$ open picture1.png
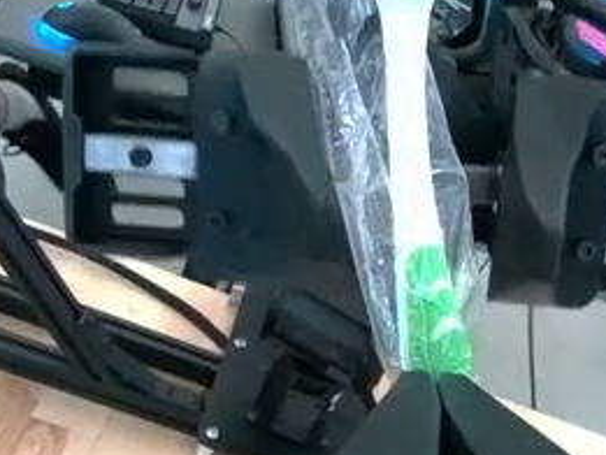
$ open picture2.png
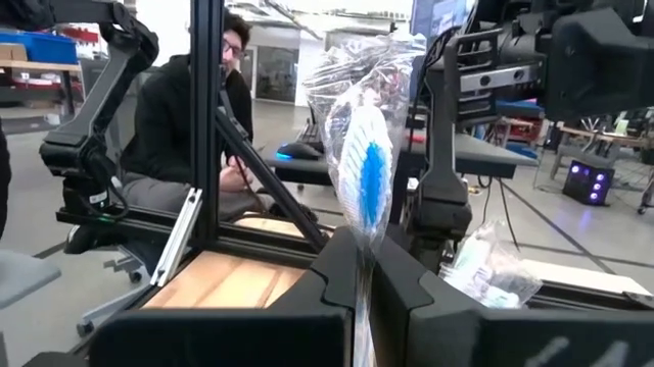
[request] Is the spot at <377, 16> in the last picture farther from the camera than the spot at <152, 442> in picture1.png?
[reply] yes
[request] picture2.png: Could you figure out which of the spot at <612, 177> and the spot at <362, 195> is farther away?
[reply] the spot at <612, 177>
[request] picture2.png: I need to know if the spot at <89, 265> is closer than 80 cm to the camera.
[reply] no
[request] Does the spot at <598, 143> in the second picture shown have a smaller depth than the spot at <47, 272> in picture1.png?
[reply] no
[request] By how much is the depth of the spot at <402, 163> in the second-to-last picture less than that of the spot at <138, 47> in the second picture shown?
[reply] 51.4 cm
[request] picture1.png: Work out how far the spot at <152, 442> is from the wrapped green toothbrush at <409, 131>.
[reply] 48.1 cm
